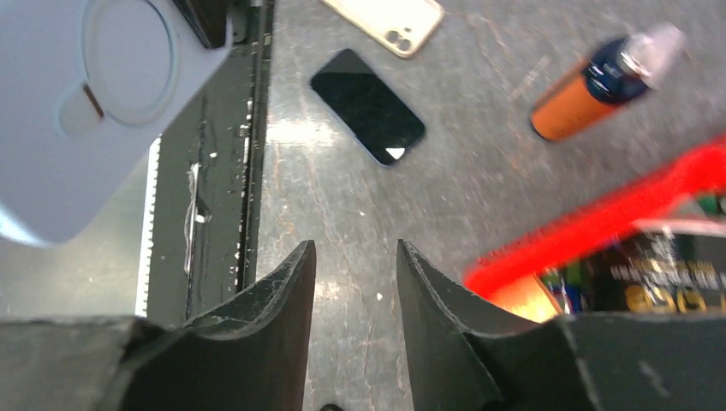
The side offset from the fingertips to the black phone seen at (386, 128) works out to 0.034 m to the right.
Along where the gripper points, the separation between its tips and the black phone seen at (386, 128) is 0.265 m.
